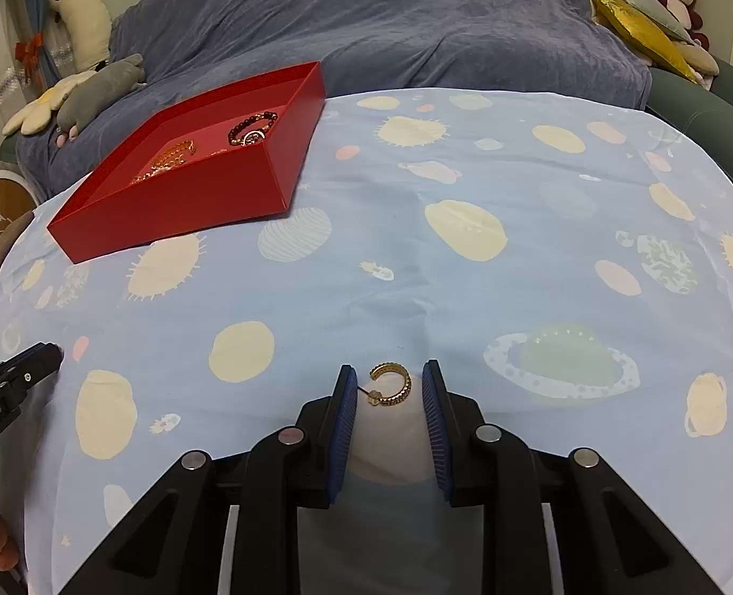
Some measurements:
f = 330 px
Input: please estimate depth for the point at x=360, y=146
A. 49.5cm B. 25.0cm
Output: B
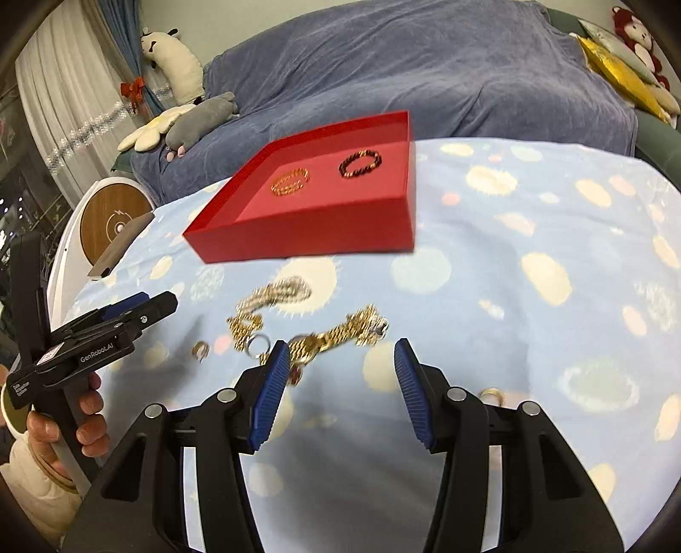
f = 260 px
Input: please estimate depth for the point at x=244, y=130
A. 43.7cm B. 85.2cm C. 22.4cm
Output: B
